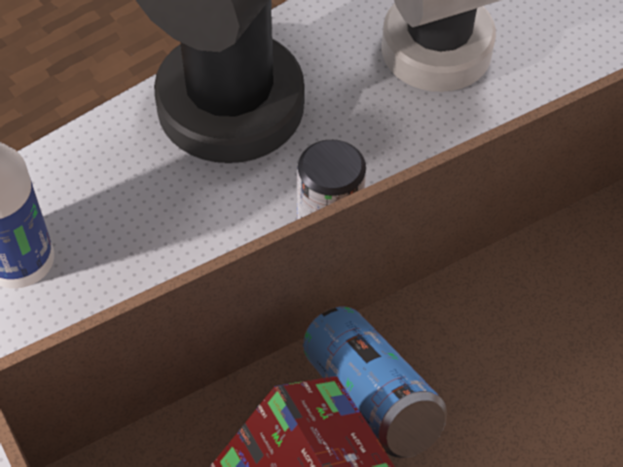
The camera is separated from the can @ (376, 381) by 826 millimetres.
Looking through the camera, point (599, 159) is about 1013 millimetres away.
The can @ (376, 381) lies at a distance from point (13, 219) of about 316 millimetres.
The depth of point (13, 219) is 930 millimetres.
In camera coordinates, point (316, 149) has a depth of 925 millimetres.
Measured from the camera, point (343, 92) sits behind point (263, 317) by 209 millimetres.
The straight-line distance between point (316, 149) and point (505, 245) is 211 millimetres.
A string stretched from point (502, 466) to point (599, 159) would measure 276 millimetres.
